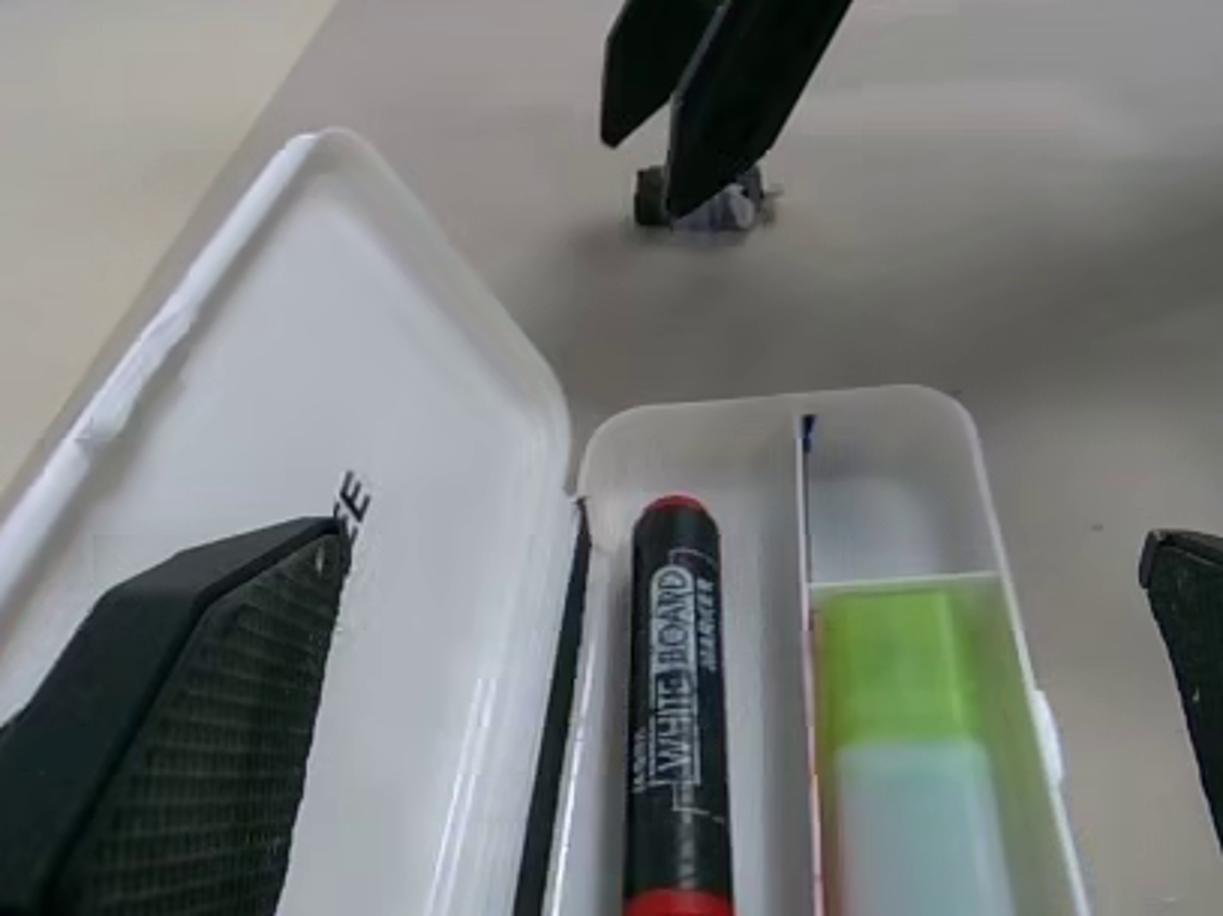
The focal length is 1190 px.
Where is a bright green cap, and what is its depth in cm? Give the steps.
Position in the image: (899, 650)
Endpoints: (819, 670), (982, 663)
Apparent span = sqrt((982 - 819)^2 + (670 - 663)^2) = 163 px
Real span ≈ 2.9 cm
Distance = focal length * real span / apparent span = 1190 * 2.9 / 163 = 21.2 cm
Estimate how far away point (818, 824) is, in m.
0.193
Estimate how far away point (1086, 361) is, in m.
0.281
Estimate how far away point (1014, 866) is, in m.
0.184
